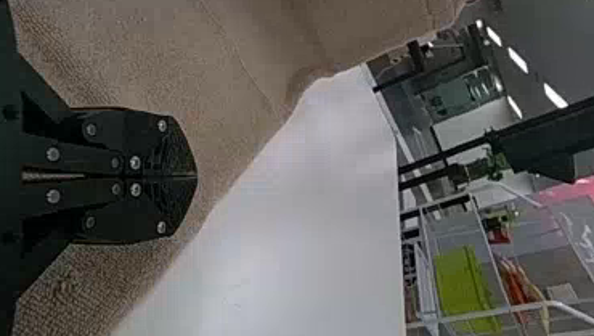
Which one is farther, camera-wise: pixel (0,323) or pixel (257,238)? pixel (257,238)
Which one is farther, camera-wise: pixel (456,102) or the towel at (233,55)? pixel (456,102)
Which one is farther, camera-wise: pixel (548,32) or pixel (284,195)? pixel (548,32)
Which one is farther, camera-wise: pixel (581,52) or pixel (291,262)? pixel (581,52)
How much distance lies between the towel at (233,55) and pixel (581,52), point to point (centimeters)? 597.8
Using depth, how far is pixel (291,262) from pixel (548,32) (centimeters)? 651.0
